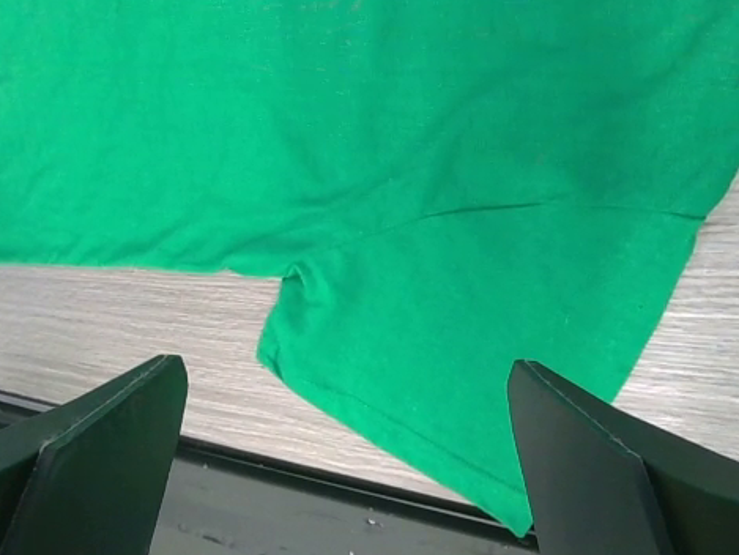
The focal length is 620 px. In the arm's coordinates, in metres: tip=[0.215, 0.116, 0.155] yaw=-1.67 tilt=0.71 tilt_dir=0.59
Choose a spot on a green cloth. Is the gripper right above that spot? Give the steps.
Green cloth: pixel (468, 125)
Spot straight below the gripper: (502, 236)
Gap right in the image ≈ -0.018 m
Gap up in the image ≈ 0.045 m
Image right, in the arm's axes = (cos(yaw), sin(yaw)) = (cos(-1.67), sin(-1.67)) = (-0.099, -0.995)
Image up, in the arm's axes = (-sin(yaw), cos(yaw)) = (0.995, -0.099)
Move = gap right × image right + gap up × image up = -0.018 × (-0.099, -0.995) + 0.045 × (0.995, -0.099) = (0.047, 0.013) m
New position = tip + move = (0.215, 0.116) + (0.047, 0.013) = (0.262, 0.129) m
Length of the move = √(0.047² + 0.013²) = 0.049 m
Lined up (within 0.02 m)? 0.049 ≥ 0.02, so no
